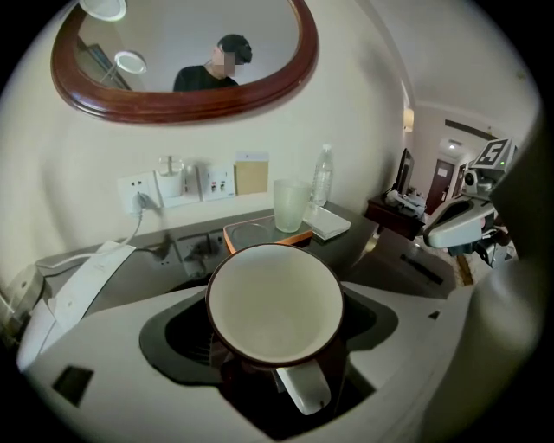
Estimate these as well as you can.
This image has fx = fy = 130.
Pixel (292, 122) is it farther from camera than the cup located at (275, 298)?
Yes.
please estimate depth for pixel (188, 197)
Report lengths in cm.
28.7
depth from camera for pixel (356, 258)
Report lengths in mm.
238
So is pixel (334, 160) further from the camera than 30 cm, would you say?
Yes.
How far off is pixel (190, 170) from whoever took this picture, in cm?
26.4
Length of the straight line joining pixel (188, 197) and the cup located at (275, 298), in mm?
307
